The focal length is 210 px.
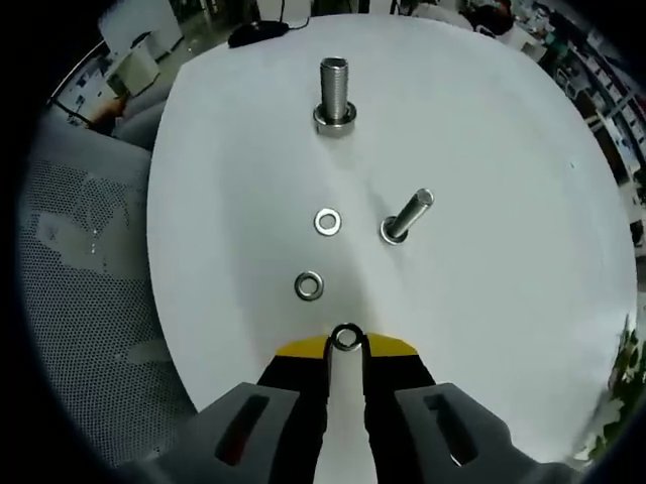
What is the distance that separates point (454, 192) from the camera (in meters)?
0.153

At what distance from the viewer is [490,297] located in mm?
133

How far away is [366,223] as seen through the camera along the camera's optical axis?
0.478ft

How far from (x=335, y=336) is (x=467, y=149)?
0.649 feet

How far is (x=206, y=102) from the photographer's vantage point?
0.182m

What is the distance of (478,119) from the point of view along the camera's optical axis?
17.6 cm

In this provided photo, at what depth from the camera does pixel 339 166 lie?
0.156m

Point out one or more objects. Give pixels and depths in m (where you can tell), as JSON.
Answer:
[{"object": "grey mesh chair", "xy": [81, 273]}, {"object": "thick threaded stud", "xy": [334, 94], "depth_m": 0.125}, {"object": "broad white table", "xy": [232, 152], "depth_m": 0.161}, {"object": "small washer", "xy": [347, 337], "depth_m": 0.128}, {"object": "slimmer bolt", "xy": [406, 216], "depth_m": 0.107}]

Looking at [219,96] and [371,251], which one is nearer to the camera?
[371,251]

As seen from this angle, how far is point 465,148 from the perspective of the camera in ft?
0.538

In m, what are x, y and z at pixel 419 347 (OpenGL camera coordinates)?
(0.055, -0.073, -0.126)

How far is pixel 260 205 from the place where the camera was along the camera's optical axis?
14.9 centimetres

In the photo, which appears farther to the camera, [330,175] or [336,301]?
[330,175]

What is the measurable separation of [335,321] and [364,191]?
0.093 metres

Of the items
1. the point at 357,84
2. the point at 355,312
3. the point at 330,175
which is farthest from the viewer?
the point at 357,84

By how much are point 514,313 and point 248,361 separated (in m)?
0.215

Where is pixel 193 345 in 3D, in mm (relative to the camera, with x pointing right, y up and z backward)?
(-114, -82, -123)

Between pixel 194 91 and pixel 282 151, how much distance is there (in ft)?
0.700
